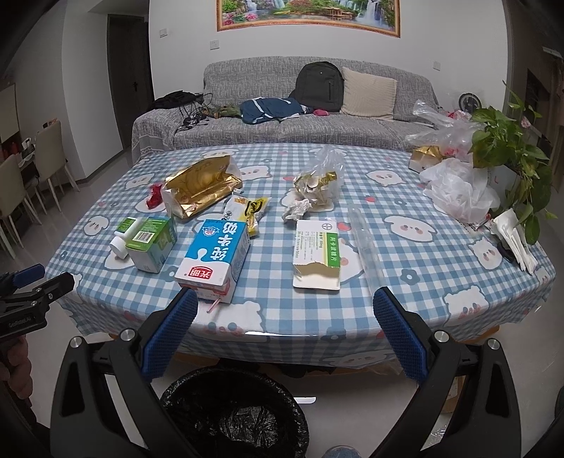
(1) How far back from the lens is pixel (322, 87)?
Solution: 130 centimeters or so.
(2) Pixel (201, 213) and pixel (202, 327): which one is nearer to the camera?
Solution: Pixel (202, 327) is in front.
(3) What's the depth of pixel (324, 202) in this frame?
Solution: Its depth is about 39 centimeters.
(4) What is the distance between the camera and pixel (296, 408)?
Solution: 29 centimeters from the camera.
